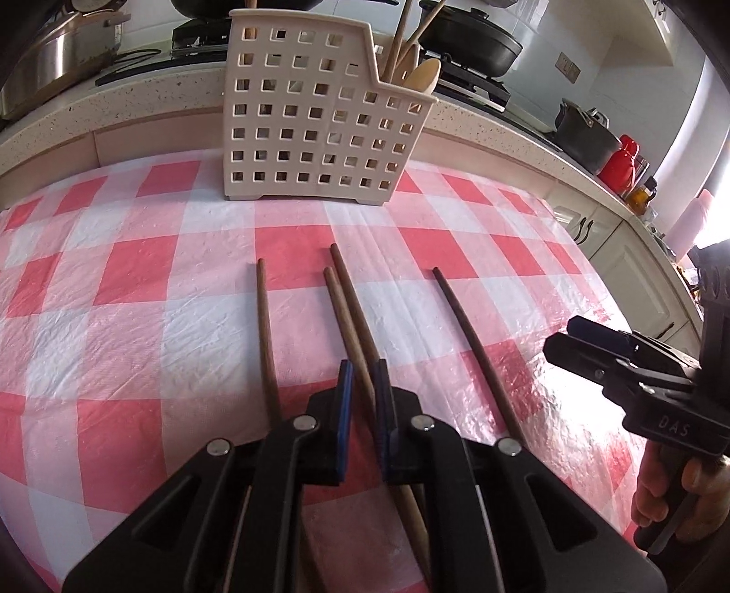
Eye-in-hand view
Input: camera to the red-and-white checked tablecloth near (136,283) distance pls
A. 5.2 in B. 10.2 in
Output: A
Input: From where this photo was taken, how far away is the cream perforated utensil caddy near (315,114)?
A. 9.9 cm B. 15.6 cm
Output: B
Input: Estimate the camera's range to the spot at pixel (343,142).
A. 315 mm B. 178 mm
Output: B
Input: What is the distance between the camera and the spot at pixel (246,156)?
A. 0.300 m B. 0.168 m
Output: B
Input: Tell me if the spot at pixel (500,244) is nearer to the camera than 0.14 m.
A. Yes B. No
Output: B
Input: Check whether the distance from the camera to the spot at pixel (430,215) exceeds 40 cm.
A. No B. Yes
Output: A
